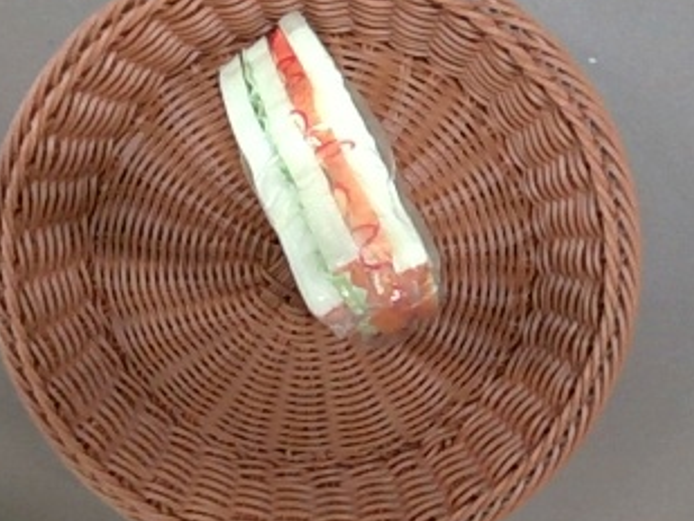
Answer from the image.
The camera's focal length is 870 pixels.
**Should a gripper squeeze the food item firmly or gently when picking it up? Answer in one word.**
Gently

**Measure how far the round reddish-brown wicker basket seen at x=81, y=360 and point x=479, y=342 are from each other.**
It comes to 19.8 cm.

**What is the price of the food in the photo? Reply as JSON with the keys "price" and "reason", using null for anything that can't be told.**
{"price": null, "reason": "The photo doesn't show what it costs."}

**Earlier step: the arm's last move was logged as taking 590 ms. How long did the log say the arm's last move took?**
The arm's last move was logged as taking 590 ms.

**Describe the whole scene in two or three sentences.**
A round, reddish-brown wicker basket sits on a plain grey surface, seen from above. Inside it lies a single sandwich in clear wrapping, with pale bread and red, orange and green filling showing.

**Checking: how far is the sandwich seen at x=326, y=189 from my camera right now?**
Close to 32.6 cm.

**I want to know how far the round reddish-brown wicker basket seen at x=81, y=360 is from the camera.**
42.5 cm, roughly.

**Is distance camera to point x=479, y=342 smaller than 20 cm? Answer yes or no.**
No.

